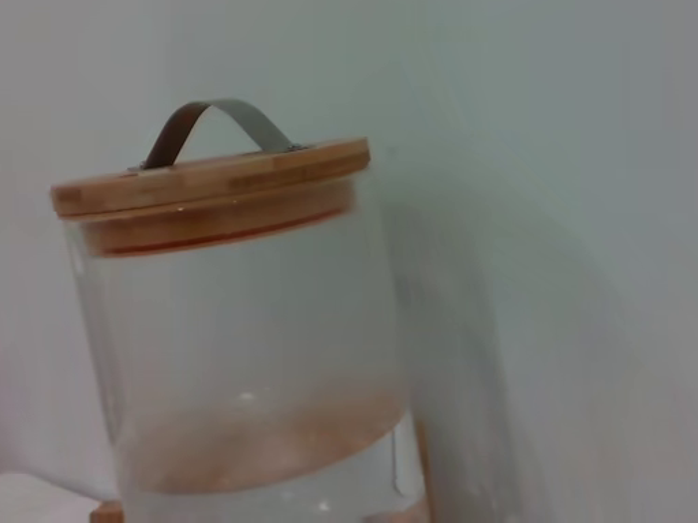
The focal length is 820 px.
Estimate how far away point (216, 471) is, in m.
0.37
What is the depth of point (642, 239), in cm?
40.6
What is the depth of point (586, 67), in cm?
40.6
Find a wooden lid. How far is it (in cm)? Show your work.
Location: (250, 174)
Edges: (53, 202), (369, 156)
Size in pixels = sqrt((369 - 53)^2 + (202 - 156)^2) = 319 px
Real size: about 14.4 cm
Depth = focal length * real size / size in pixels = 820 * 14.4 / 319 = 37.0 cm
